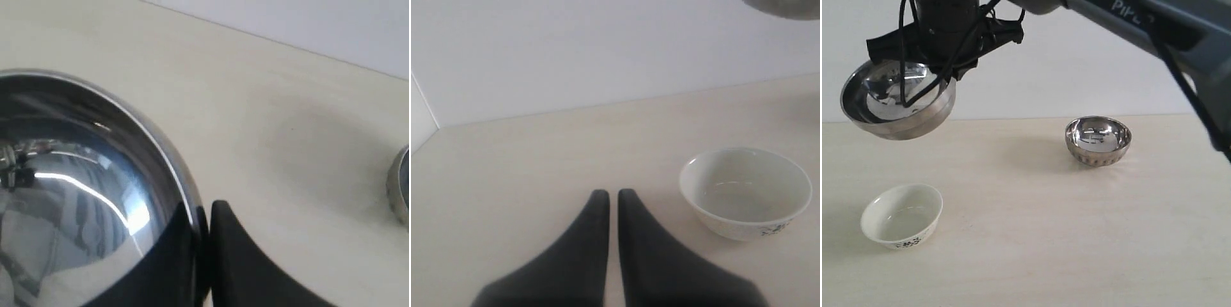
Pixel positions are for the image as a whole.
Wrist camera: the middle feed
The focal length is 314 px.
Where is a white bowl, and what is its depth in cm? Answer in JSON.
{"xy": [746, 192], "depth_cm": 37.4}
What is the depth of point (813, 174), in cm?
40.1
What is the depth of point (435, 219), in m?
0.447
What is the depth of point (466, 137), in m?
0.668
